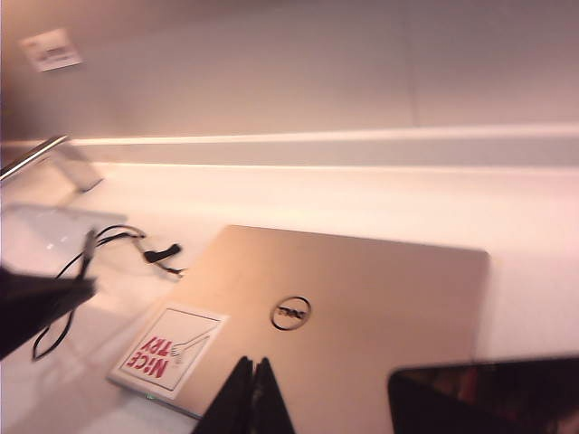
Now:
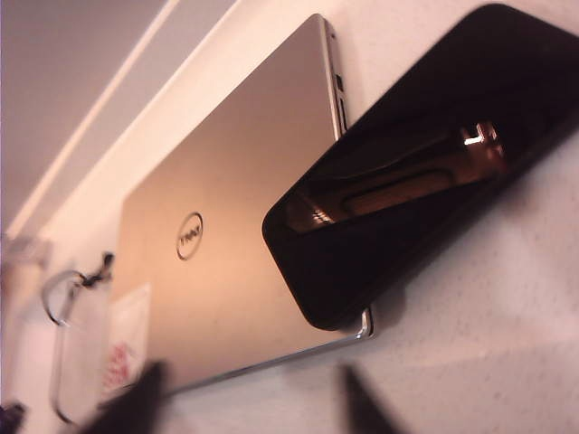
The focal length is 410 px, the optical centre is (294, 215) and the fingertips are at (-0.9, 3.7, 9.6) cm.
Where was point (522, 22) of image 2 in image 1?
out of view
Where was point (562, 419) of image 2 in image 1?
out of view
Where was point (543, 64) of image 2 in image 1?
out of view
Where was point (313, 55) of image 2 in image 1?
[472, 280]
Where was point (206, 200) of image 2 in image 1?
[323, 300]
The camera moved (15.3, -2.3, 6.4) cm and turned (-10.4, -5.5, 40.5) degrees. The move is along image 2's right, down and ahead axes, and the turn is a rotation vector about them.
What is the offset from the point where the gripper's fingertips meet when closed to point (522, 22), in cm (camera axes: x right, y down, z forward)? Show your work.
In image 1: out of view, so can't triangulate
Depth by eye ≈ 18.3 cm
Right of the camera = (x - centre x) * depth / focal length = (522 - 294) * 18.3 / 410 = 10.2 cm
Down from the camera = (y - centre y) * depth / focal length = (22 - 215) * 18.3 / 410 = -8.6 cm
Offset = (right, down, depth) - fingertips = (10.2, -8.6, 18.3) - (-0.9, 3.7, 9.6) = (11.1, -12.3, 8.7) cm
Between the fingers? no
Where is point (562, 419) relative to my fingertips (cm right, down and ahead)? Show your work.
In image 1: out of view, so can't triangulate
Depth by eye ≈ 14.0 cm
Right of the camera = (x - centre x) * depth / focal length = (562 - 294) * 14.0 / 410 = 9.2 cm
Down from the camera = (y - centre y) * depth / focal length = (419 - 215) * 14.0 / 410 = 7.0 cm
Offset = (right, down, depth) - fingertips = (9.2, 7.0, 14.0) - (-0.9, 3.7, 9.6) = (10.1, 3.3, 4.4) cm
Between the fingers? no
